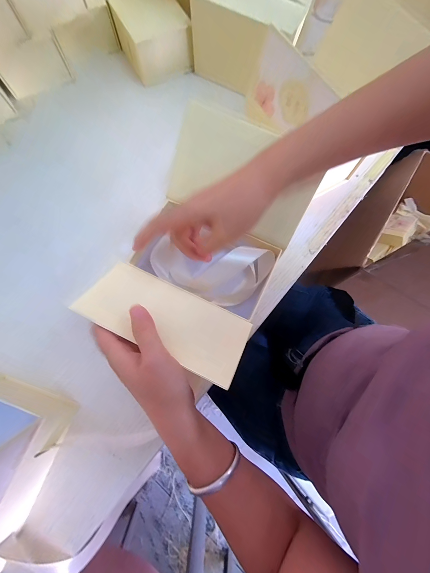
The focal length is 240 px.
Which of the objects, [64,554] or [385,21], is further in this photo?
[385,21]

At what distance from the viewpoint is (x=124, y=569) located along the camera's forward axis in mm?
435

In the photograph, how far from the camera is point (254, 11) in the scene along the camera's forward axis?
1.096ft

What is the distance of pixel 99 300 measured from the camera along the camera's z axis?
8.74 inches

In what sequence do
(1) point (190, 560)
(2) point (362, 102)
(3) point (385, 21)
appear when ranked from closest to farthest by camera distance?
1. (2) point (362, 102)
2. (3) point (385, 21)
3. (1) point (190, 560)

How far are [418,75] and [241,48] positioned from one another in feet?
0.97

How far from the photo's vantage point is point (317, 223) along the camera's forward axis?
0.35 metres

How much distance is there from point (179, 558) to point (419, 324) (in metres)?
1.09

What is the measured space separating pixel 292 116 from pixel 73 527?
0.53 m

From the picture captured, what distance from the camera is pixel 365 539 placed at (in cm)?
15.5

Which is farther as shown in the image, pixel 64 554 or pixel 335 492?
pixel 64 554

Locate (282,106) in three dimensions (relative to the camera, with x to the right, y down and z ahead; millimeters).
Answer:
(85, -225, 304)

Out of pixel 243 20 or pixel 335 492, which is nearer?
pixel 335 492

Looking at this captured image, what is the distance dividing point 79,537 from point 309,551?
0.23 meters

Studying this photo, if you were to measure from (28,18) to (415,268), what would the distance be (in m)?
0.87

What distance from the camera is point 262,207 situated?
205mm

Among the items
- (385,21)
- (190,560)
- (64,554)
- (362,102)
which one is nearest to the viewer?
(362,102)

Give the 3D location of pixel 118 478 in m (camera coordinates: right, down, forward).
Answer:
(-0.106, 0.212, 0.254)

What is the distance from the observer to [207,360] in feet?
0.70

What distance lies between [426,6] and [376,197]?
0.31 metres

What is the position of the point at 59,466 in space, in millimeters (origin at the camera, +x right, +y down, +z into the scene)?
(-170, 198, 254)

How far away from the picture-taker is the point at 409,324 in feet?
2.14

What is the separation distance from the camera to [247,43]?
1.172 ft
